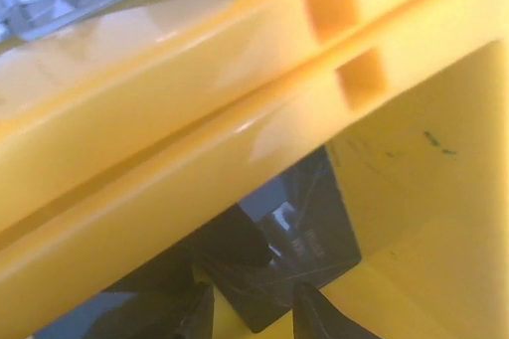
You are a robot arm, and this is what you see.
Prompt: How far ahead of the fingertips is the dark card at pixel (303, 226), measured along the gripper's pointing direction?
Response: 0.9 in

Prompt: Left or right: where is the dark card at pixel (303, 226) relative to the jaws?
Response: right

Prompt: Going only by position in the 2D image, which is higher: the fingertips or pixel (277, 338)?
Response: the fingertips

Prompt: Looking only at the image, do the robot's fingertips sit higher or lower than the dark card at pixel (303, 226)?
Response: lower

